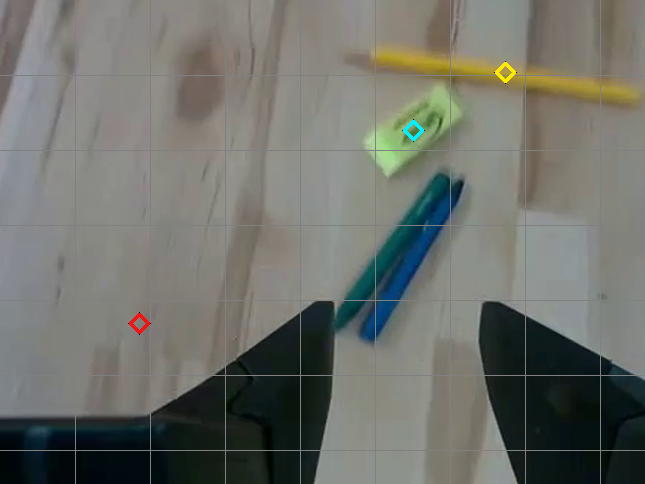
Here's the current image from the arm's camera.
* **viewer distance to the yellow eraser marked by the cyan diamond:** 22 cm
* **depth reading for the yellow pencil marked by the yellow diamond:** 24 cm
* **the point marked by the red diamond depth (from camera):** 19 cm
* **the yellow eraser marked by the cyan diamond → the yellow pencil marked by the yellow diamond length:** 6 cm
